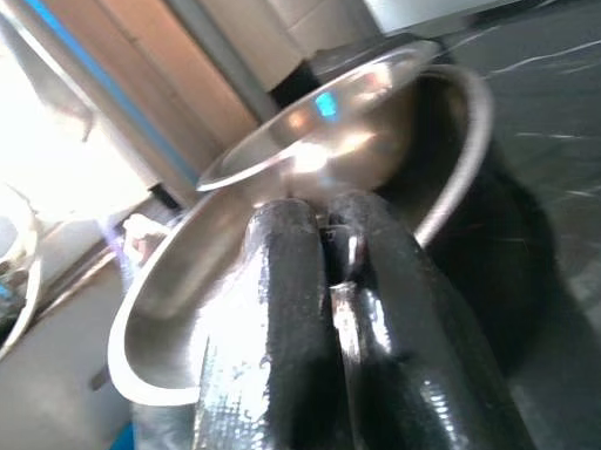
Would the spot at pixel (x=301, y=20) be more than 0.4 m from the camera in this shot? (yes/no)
Yes.

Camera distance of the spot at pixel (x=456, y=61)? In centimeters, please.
About 31.9 cm.

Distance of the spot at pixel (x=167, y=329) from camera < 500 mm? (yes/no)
Yes.

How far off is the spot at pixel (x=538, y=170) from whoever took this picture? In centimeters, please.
About 17.4 cm.

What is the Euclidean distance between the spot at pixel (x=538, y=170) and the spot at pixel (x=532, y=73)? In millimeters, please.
Close to 87 mm.

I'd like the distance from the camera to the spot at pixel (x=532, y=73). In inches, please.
About 9.2 in from the camera.

